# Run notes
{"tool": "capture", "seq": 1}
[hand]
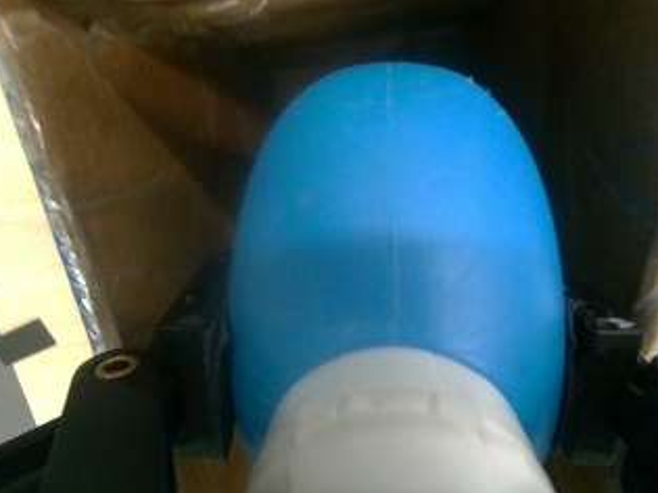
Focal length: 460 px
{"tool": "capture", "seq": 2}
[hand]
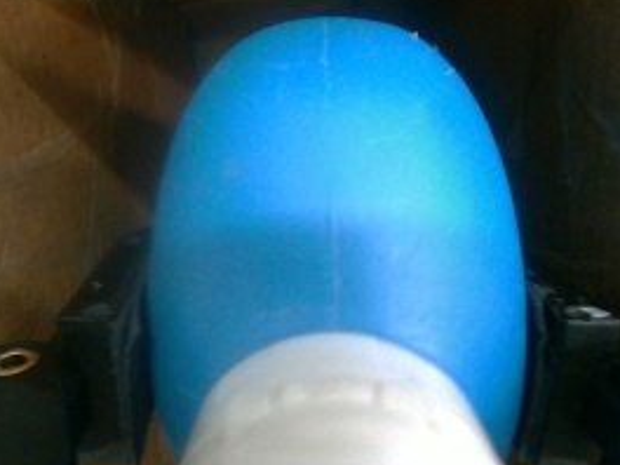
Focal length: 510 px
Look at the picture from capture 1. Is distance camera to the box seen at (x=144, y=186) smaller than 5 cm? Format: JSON {"result": false}
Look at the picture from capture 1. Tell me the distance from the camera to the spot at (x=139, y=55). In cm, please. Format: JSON {"result_cm": 10.1}
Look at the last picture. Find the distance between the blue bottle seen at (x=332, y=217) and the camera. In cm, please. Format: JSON {"result_cm": 7.1}
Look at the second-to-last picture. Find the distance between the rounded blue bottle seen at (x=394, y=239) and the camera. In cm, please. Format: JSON {"result_cm": 7.0}
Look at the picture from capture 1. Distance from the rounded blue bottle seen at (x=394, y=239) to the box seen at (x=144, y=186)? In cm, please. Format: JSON {"result_cm": 6.1}
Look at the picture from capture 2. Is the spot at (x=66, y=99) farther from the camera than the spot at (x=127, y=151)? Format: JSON {"result": false}
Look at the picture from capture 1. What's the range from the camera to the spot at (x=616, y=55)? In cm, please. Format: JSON {"result_cm": 8.0}
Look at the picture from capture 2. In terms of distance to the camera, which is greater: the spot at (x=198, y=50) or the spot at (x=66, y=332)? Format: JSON {"result": "spot at (x=198, y=50)"}
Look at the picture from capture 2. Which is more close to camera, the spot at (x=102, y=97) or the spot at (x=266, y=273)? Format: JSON {"result": "spot at (x=266, y=273)"}
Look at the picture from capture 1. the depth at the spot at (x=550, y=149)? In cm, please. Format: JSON {"result_cm": 11.2}
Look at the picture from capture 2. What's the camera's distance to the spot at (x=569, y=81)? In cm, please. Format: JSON {"result_cm": 9.1}
